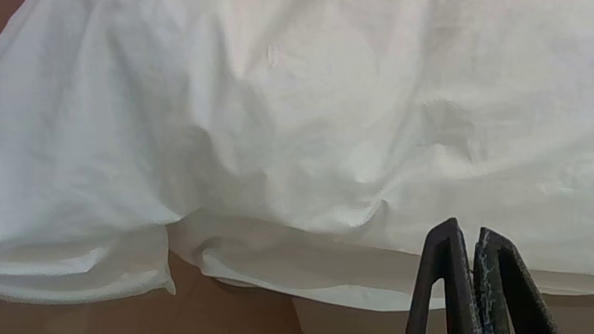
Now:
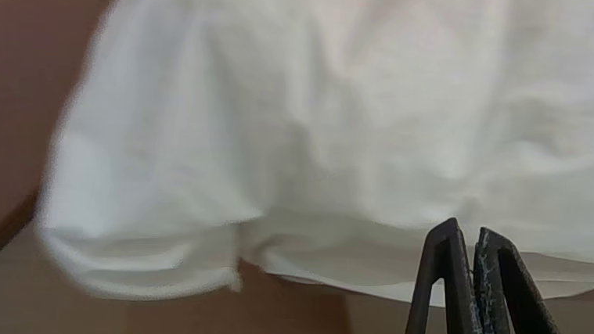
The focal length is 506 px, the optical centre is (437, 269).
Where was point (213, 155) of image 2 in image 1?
[121, 159]
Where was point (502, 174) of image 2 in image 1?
[416, 178]
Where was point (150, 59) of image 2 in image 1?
[51, 61]
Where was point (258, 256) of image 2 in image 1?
[197, 258]
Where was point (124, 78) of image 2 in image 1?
[24, 80]
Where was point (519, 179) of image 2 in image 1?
[432, 183]
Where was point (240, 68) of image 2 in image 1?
[143, 71]
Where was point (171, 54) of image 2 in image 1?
[73, 56]
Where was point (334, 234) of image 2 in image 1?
[266, 237]
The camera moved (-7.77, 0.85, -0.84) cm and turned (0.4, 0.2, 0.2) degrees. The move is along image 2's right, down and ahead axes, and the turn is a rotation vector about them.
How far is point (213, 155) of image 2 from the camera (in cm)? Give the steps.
Match in image 1: (121, 159)
Lens distortion: small
Corrected for the turn = (121, 159) rotated by (-0.4, -0.2, -0.2) degrees = (119, 164)
Shift in x = 119 - 213 = -94 px
Pixels from centre = 119 - 437 = -318 px
Depth = (focal length · move right - pixels from centre · move ahead) / shift = (506 · (-7.77) - (-318) · (-0.84)) / (-94) = (-3931.62 - 267.12) / (-94) = -4198.74 / (-94) = 44.7 cm
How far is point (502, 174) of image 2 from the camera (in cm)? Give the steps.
Match in image 1: (416, 178)
Lens distortion: small
Corrected for the turn = (416, 178) rotated by (-0.4, -0.2, -0.2) degrees = (414, 182)
Shift in x = 414 - 502 = -88 px
Pixels from centre = 414 - 437 = -23 px
Depth = (focal length · move right - pixels from centre · move ahead) / shift = (506 · (-7.77) - (-23) · (-0.84)) / (-88) = (-3931.62 - 19.32) / (-88) = -3950.94 / (-88) = 44.9 cm
